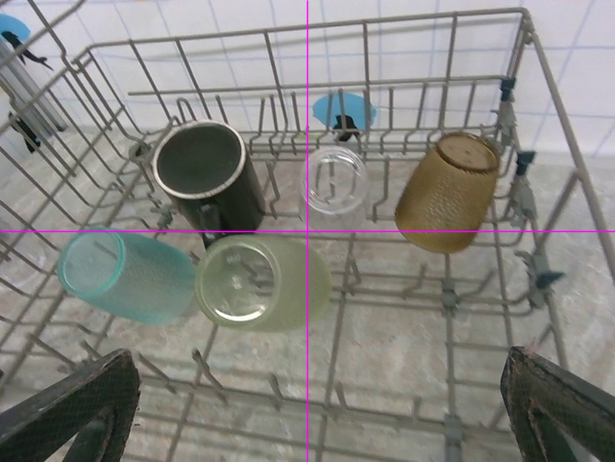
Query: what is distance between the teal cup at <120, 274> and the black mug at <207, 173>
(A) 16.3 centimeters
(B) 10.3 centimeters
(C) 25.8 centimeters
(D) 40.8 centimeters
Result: B
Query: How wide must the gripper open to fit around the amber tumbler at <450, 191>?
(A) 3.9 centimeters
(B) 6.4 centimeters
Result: B
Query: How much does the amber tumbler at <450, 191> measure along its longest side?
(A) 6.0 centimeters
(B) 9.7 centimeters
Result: B
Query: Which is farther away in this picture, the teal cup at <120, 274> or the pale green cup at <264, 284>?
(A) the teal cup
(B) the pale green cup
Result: A
